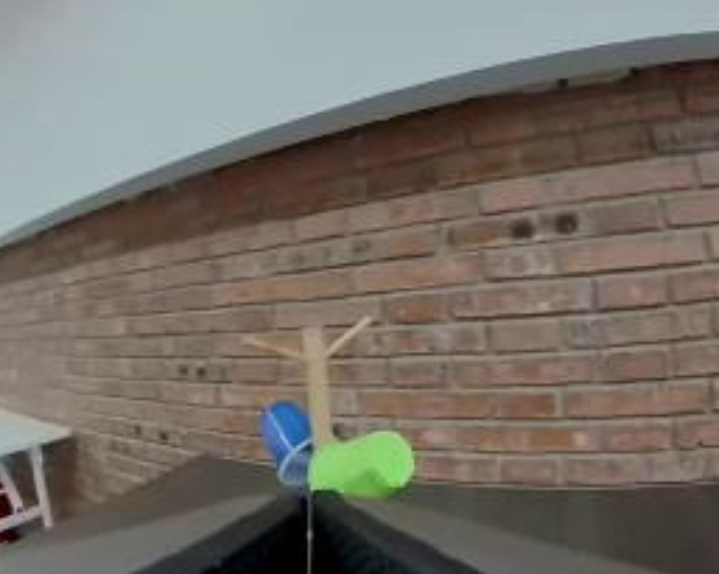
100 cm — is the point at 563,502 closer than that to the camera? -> Yes.
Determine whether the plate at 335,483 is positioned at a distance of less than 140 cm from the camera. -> There isn't a plate in this view.
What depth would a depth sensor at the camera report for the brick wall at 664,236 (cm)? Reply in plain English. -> About 62.5 cm.
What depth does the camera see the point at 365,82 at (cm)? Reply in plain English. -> The point at 365,82 sits about 66.0 cm away.
